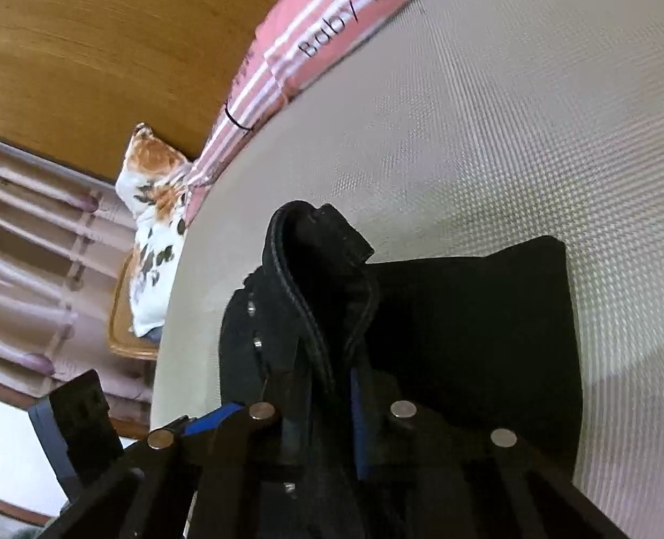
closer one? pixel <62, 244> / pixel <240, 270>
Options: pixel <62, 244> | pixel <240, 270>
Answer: pixel <240, 270>
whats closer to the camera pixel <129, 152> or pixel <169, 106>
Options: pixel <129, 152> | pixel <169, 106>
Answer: pixel <169, 106>
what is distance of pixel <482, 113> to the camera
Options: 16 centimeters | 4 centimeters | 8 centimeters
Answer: 16 centimeters
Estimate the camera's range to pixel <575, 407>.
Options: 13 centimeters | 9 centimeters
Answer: 9 centimeters
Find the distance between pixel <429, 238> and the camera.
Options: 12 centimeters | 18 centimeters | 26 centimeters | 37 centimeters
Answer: 18 centimeters
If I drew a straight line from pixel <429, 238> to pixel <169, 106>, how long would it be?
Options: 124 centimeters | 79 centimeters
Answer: 79 centimeters
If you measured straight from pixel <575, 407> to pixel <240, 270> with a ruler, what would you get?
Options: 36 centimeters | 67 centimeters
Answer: 36 centimeters
